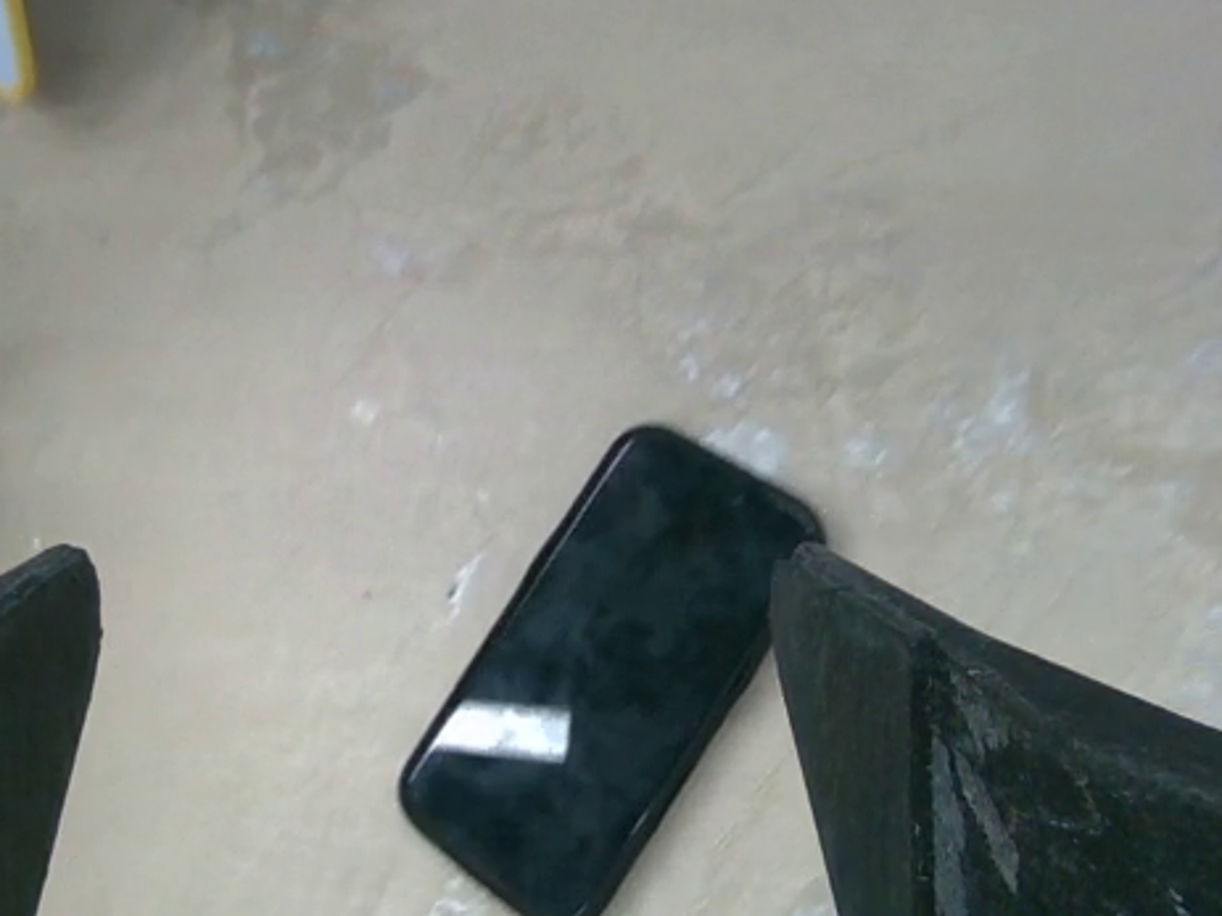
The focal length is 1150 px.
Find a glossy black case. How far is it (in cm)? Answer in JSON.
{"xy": [653, 576], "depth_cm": 35.4}
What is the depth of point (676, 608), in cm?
34.9
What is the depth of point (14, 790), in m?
0.120
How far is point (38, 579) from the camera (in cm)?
12.9
